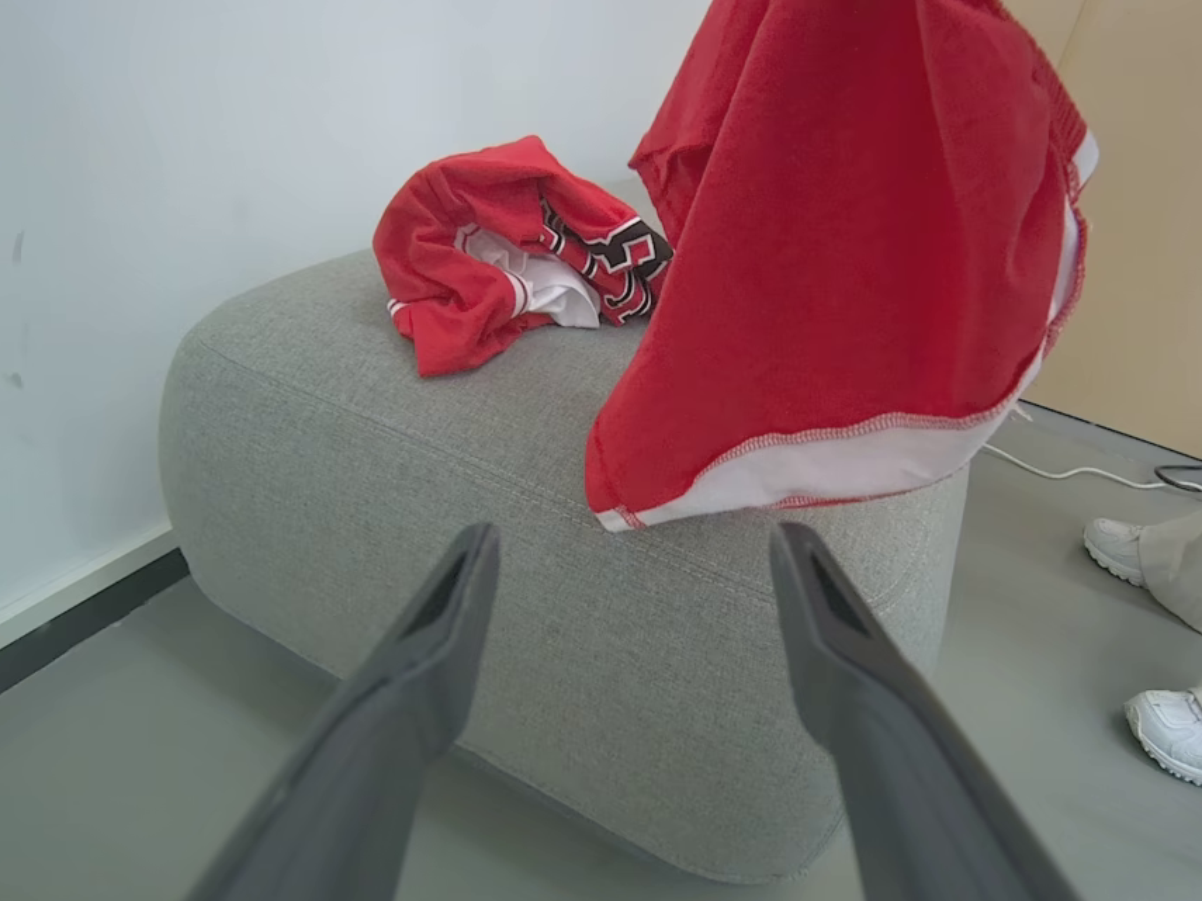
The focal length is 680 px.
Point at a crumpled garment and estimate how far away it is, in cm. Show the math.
Pixel: (461, 252)
Endpoints: (385, 285), (636, 210)
Apparent span = √((636 - 385)² + (285 - 210)²) = 262 px
Actual span ≈ 16.3 cm
Depth = focal length · actual span / apparent span = 680 · 16.3 / 262 = 42.3 cm
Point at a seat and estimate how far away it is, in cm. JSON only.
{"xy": [404, 451], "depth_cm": 39.6}
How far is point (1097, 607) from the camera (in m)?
0.888
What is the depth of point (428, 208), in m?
0.398
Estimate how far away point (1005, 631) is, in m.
0.824
